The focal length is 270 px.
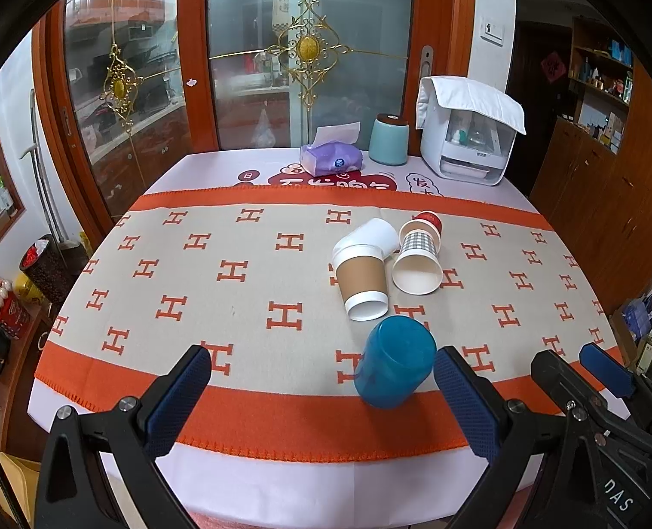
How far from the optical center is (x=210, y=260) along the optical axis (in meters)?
0.406

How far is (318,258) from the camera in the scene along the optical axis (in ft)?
1.378

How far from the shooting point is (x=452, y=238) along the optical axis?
47.6cm

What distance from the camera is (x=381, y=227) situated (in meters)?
0.391

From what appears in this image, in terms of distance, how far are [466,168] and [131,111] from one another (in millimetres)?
1160

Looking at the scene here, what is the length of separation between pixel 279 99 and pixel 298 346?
2.385 ft

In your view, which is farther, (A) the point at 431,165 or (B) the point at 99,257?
(A) the point at 431,165

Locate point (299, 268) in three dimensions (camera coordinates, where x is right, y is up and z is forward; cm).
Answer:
(-4.0, -0.6, 40.3)

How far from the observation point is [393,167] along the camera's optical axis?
69.1 centimetres

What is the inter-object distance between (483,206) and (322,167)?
0.419 meters

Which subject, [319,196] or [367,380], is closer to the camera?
[367,380]

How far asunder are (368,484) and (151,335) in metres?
0.331

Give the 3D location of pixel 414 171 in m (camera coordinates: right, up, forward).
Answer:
(0.247, 0.260, 0.681)

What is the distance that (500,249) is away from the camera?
465 mm

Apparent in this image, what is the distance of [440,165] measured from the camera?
0.649 metres

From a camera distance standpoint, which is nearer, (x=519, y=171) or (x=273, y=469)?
(x=273, y=469)

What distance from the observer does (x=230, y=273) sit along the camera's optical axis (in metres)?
0.388

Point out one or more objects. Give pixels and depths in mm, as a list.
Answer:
- orange-bordered runner (243, 283): 378 mm
- blue cup (393, 362): 200 mm
